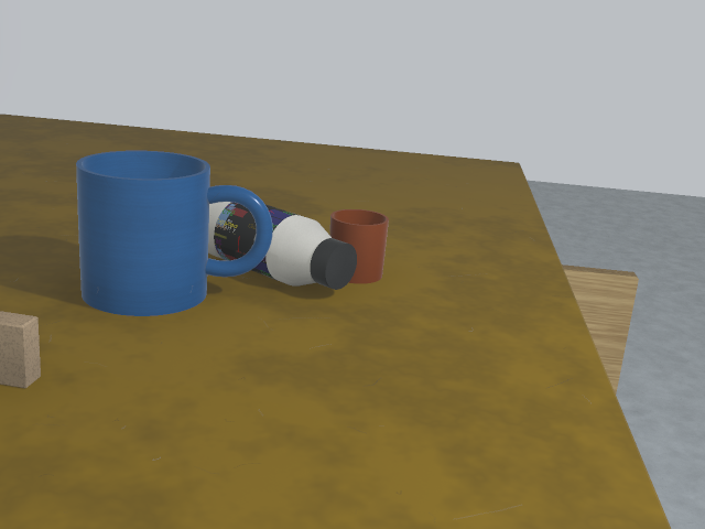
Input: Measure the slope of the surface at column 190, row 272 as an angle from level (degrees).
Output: 89°
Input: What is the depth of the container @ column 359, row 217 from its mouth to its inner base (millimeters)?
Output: 37 mm
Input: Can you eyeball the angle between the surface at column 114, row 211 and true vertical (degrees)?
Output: 0°
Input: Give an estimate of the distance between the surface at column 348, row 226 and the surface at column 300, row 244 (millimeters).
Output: 42 mm
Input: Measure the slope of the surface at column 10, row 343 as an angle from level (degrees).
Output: 90°
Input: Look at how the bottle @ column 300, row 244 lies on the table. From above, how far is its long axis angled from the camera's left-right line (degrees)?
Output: 40°
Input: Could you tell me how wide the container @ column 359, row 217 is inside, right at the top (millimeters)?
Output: 36 mm
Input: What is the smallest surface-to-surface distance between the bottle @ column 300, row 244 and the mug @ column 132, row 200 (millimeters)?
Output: 15 mm
